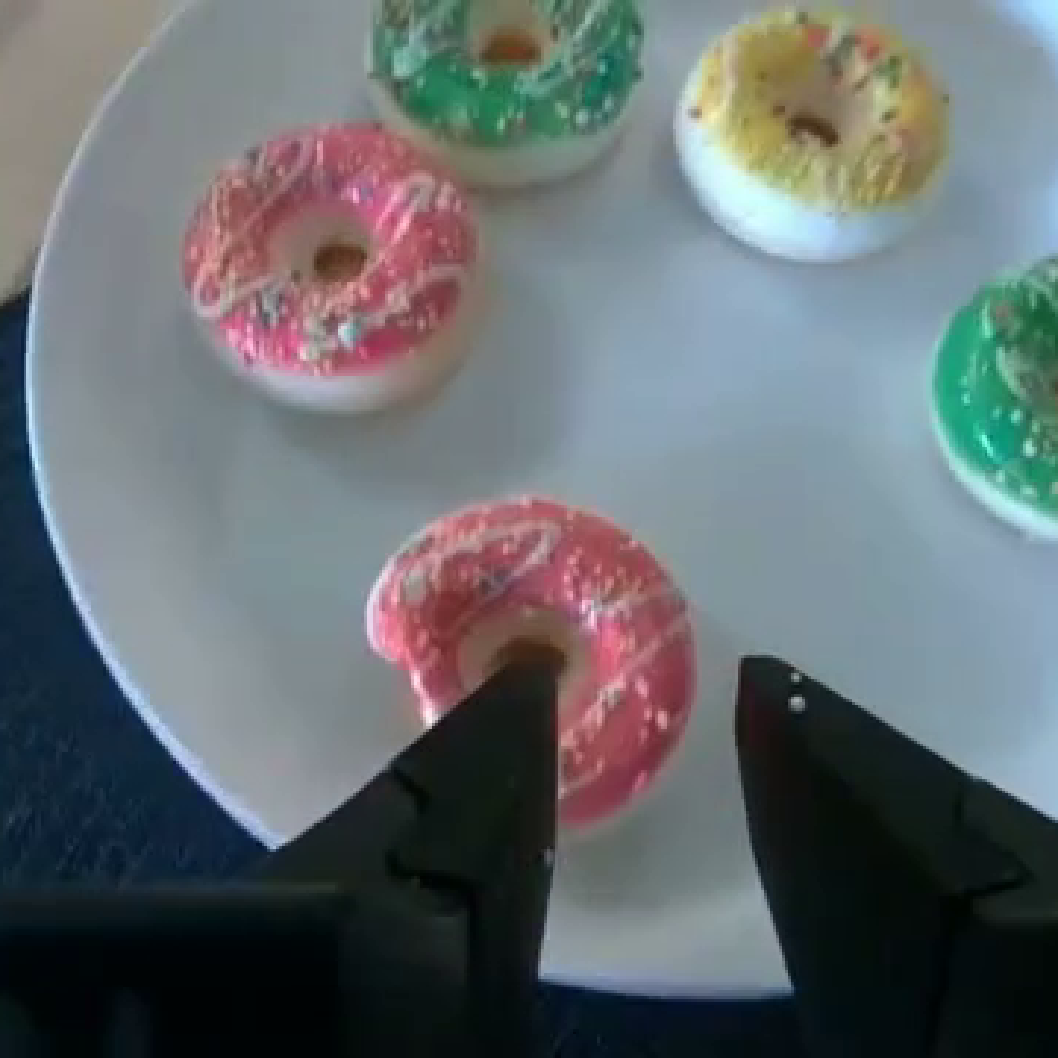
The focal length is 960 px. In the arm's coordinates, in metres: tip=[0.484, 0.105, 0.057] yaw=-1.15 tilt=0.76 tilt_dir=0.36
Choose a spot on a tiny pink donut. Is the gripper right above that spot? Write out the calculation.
Tiny pink donut: pixel (574, 601)
Where the gripper would land: (649, 737)
Offset right in the image ~ -0.009 m
Offset up in the image ~ 0.018 m
Image right, in the arm's axes = (cos(yaw), sin(yaw)) = (cos(-1.15), sin(-1.15)) = (0.408, -0.913)
Image up, in the arm's axes = (-sin(yaw), cos(yaw)) = (0.913, 0.408)
Move = offset right * image right + offset up * image up = -0.009 * (0.408, -0.913) + 0.018 * (0.913, 0.408) = (0.013, 0.016) m
New position = tip + move = (0.484, 0.105) + (0.013, 0.016) = (0.497, 0.121) m
Distance to move = sqrt(0.013**2 + 0.016**2) = 0.021 m
Lined up (within 0.02 m)? 0.021 >= 0.02, so no
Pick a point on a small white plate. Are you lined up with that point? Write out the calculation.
Small white plate: pixel (163, 559)
Where the gripper would land: (649, 737)
Offset right in the image ~ -0.069 m
Offset up in the image ~ 0.025 m
Image right, in the arm's axes = (cos(yaw), sin(yaw)) = (cos(-1.15), sin(-1.15)) = (0.408, -0.913)
Image up, in the arm's axes = (-sin(yaw), cos(yaw)) = (0.913, 0.408)
Move = offset right * image right + offset up * image up = -0.069 * (0.408, -0.913) + 0.025 * (0.913, 0.408) = (-0.005, 0.073) m
New position = tip + move = (0.484, 0.105) + (-0.005, 0.073) = (0.479, 0.178) m
Distance to move = sqrt((-0.005)**2 + 0.073**2) = 0.073 m
Lined up (within 0.02 m)? 0.073 >= 0.02, so no
